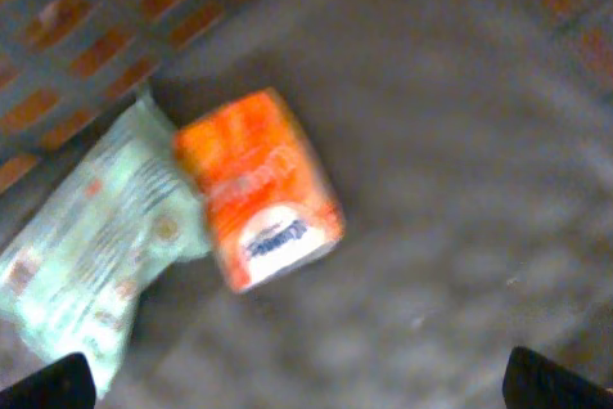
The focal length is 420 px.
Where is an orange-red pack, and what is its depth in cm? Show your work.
Location: (242, 149)
Edges: (221, 107), (293, 266)
Span in pixels = sqrt((293 - 221)**2 + (266 - 107)**2) = 175 px
Real span ~ 7.5 cm
Distance from the camera = focal length * real span / span in pixels = 420 * 7.5 / 175 = 18.0 cm
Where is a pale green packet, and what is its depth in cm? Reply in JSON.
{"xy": [116, 225], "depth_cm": 16.9}
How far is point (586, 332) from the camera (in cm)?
19.1
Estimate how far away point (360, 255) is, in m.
0.198
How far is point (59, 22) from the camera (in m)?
0.137
